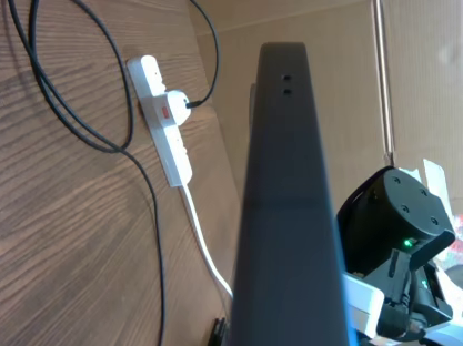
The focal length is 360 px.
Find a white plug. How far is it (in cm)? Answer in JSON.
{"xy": [165, 111], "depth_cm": 53.6}
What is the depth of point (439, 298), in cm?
31.7
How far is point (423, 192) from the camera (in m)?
0.271
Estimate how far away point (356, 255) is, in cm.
26.1
